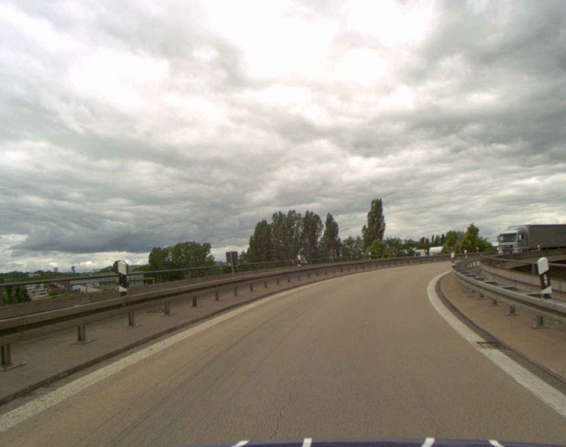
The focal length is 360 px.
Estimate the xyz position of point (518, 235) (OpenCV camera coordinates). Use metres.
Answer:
(29.92, 1.43, 43.79)

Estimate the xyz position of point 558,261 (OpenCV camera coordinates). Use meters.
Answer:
(36.14, 4.88, 44.43)

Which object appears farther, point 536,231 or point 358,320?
point 536,231

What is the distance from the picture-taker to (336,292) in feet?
45.6

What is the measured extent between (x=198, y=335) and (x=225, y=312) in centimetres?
235

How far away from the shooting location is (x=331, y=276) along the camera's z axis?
2092 centimetres

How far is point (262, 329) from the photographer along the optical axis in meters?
7.86

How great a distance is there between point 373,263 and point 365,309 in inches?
884

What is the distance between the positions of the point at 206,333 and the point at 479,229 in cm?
5384

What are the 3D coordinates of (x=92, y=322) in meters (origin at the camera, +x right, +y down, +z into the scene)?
(-3.06, 1.62, 6.00)

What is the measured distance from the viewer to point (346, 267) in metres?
27.3

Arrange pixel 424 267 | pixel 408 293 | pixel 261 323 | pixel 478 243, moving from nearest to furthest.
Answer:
1. pixel 261 323
2. pixel 408 293
3. pixel 424 267
4. pixel 478 243

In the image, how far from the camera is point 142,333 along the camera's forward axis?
288 inches

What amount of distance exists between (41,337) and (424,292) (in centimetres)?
1206

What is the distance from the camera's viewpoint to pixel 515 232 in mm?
42117

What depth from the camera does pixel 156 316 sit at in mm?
9284

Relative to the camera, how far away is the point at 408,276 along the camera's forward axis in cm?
2032

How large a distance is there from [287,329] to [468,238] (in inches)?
1975

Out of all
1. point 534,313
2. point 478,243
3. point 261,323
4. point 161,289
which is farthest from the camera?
point 478,243

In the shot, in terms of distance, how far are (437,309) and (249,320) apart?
5210 mm

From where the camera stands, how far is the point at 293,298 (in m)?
12.7

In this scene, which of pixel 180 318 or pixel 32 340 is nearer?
pixel 32 340

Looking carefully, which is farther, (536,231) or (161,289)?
(536,231)
